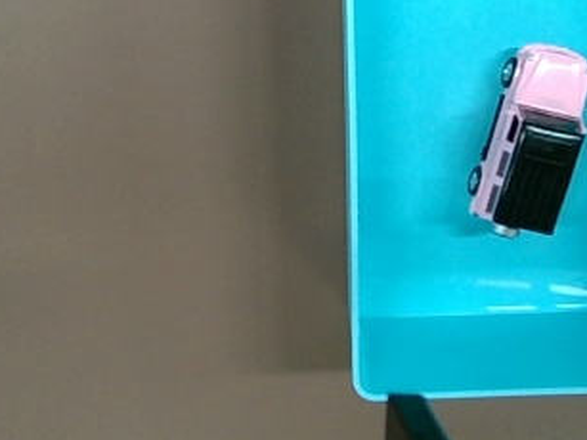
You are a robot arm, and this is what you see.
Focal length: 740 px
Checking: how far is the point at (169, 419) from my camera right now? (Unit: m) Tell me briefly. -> It's roughly 0.596 m from the lens.
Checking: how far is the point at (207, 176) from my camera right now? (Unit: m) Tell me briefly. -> It's roughly 0.540 m from the lens.
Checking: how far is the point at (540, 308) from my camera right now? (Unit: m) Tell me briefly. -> It's roughly 0.582 m from the lens.
